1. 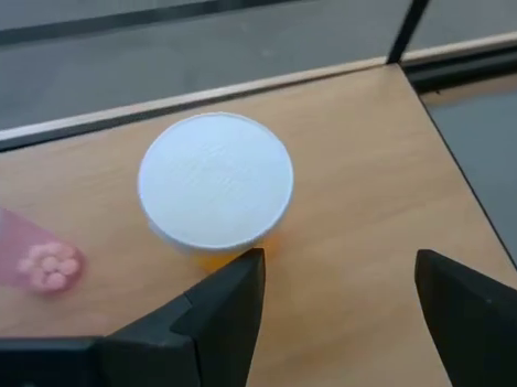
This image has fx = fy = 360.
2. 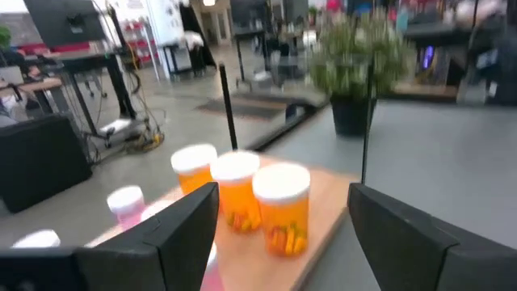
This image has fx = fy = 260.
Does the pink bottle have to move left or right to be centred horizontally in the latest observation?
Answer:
Right
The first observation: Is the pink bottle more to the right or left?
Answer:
Left
